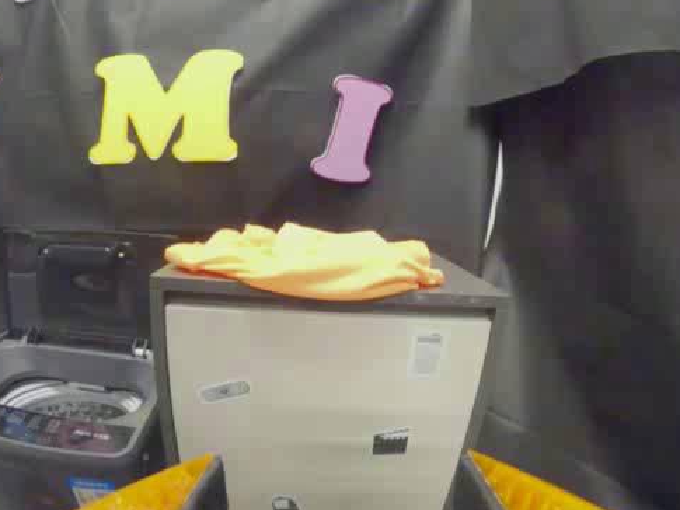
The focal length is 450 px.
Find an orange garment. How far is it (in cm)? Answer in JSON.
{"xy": [307, 259], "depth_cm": 44.8}
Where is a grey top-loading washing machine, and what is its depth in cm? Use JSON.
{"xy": [38, 435], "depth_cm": 42.5}
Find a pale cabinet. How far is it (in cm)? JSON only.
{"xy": [325, 449], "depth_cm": 48.5}
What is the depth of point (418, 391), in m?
0.482
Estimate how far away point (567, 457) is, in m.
0.768
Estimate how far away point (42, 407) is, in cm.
61.1
